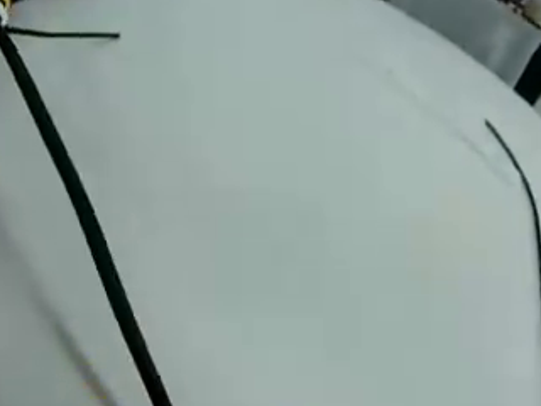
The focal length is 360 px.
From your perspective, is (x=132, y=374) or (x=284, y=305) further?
(x=284, y=305)

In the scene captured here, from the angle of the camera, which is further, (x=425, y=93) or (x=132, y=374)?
(x=425, y=93)

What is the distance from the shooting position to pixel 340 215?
0.835ft

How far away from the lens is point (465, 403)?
0.181 metres

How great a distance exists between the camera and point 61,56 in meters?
0.324

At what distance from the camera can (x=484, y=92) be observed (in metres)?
0.634

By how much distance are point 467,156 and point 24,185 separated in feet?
1.480

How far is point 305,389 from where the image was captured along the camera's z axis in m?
0.165

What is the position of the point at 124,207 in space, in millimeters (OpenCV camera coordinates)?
(-91, 1, 211)

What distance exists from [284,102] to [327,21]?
0.356 m

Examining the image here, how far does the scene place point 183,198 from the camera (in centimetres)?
22.7

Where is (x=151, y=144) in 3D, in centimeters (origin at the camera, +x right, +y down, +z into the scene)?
(-8.7, -4.5, 25.5)

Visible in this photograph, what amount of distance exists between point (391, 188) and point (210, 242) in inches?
6.59

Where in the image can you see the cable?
(68, 188)

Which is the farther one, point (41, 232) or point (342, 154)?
point (342, 154)

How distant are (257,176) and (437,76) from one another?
0.483 metres

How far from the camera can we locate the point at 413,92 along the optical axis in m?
0.465

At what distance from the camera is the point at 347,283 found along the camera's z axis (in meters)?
0.217
